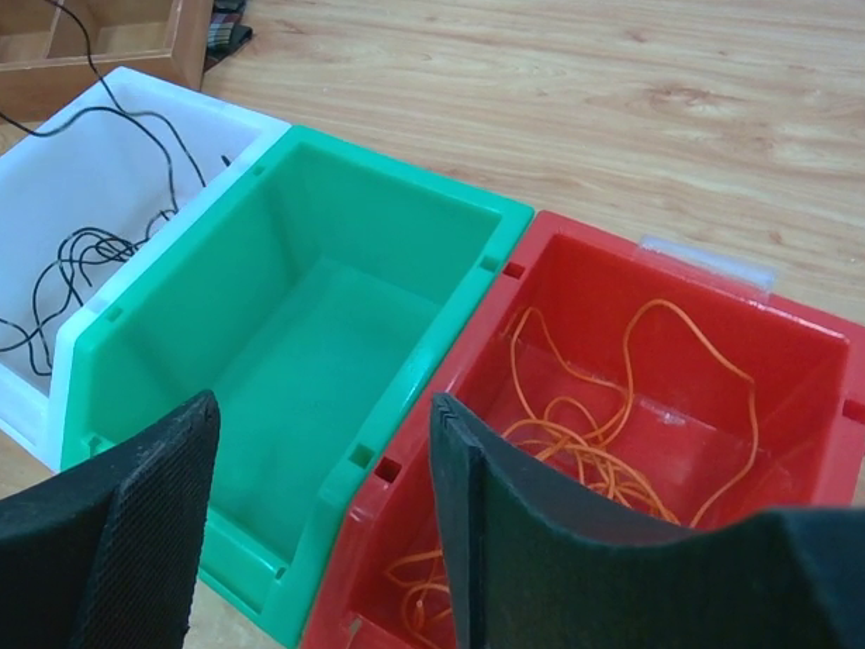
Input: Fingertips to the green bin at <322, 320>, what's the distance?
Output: Something like 0.17 metres.
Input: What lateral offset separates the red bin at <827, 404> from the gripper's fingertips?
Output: Maybe 0.16 metres to the right.
